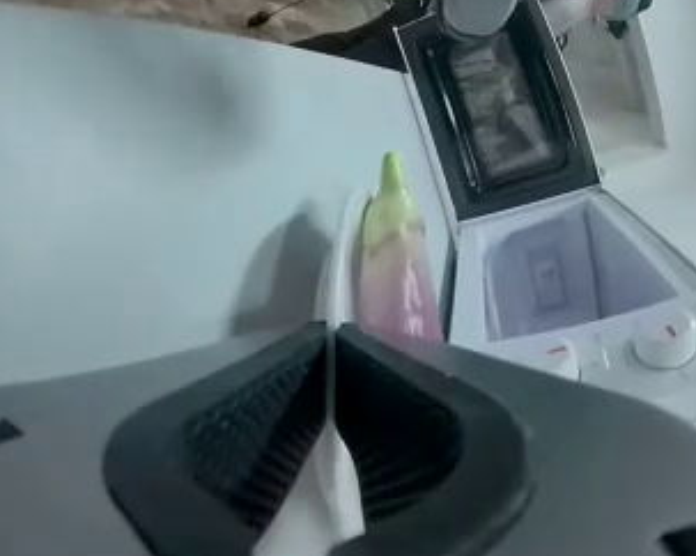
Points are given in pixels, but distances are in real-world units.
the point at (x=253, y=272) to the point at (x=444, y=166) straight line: 477 mm
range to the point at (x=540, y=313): 617 mm
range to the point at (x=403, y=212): 159 mm
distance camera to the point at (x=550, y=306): 606 mm
